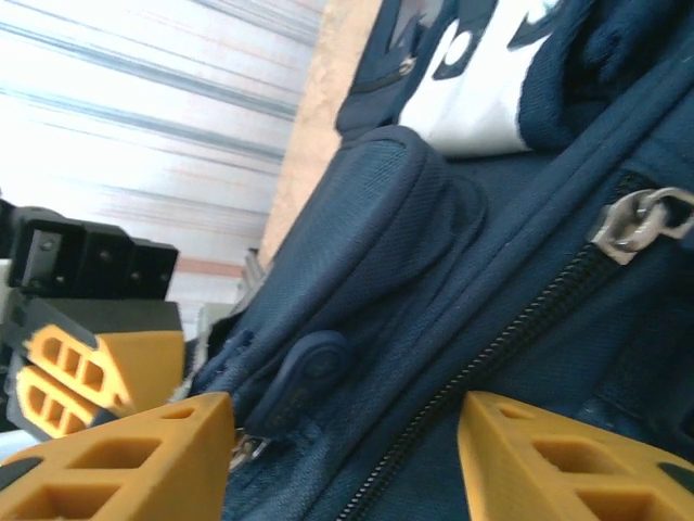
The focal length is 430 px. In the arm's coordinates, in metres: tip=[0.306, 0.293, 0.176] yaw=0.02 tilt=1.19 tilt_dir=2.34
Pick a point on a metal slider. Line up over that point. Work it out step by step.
Metal slider: at (640, 217)
Going straight down, the gripper lands at: (353, 420)
Offset right in the image ≈ 0.051 m
Offset up in the image ≈ 0.037 m
Image right, in the arm's axes = (cos(yaw), sin(yaw)) = (cos(0.02), sin(0.02)) = (1.000, 0.020)
Image up, in the arm's axes = (-sin(yaw), cos(yaw)) = (-0.020, 1.000)
Move = offset right × image right + offset up × image up = 0.051 × (1.000, 0.020) + 0.037 × (-0.020, 1.000) = (0.050, 0.038) m
Goal = tip + move = (0.306, 0.293) + (0.050, 0.038) = (0.356, 0.331) m
Length of the move = √(0.050² + 0.038²) = 0.063 m
Lined up already (within 0.02 m)? 0.063 ≥ 0.02, so no
